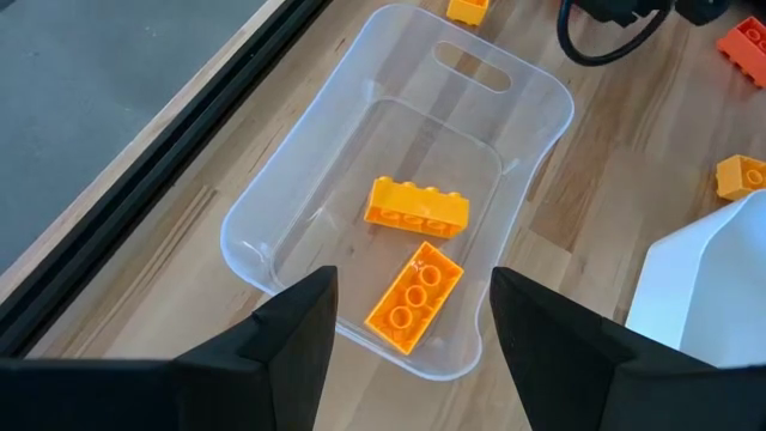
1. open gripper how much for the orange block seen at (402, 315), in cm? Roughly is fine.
3 cm.
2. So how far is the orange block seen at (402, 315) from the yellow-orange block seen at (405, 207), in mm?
68 mm.
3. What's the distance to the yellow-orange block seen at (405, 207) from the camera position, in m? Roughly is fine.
0.25 m.
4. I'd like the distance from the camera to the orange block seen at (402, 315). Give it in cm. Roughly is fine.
24 cm.
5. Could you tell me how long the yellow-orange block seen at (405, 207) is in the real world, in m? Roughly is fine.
0.07 m.
